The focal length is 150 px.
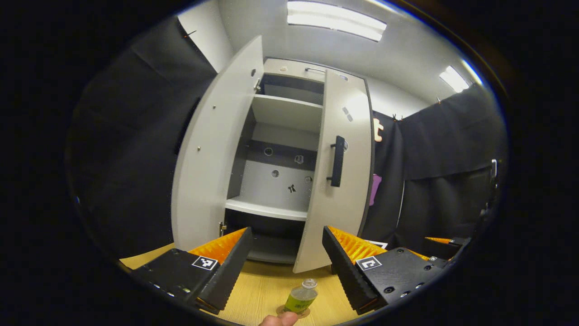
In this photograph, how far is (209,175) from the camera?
264mm

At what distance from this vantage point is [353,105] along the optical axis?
500 millimetres

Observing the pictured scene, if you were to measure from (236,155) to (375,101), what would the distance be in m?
1.547

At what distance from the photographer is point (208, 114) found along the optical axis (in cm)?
20.4

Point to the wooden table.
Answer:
(258, 290)

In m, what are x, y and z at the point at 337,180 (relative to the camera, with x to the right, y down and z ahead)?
(0.126, 0.048, 0.395)

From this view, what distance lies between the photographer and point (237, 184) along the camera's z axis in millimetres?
595

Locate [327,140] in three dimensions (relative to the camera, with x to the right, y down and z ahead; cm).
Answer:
(10.4, -8.6, 42.8)

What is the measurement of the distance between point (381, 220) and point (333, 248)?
57.73 inches

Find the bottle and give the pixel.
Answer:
(301, 298)

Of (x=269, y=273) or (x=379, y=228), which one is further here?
(x=379, y=228)

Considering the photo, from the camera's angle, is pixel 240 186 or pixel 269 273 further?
pixel 240 186

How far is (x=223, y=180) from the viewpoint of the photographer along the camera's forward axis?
0.362m

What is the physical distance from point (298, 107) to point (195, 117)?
1.413 ft

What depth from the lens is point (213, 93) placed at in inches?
7.55

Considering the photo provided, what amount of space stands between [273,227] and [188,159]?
0.607 metres

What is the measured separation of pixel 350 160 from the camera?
1.511 ft

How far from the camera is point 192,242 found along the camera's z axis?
7.32 inches

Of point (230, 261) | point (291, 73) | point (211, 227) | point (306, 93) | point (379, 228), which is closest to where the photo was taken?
point (230, 261)
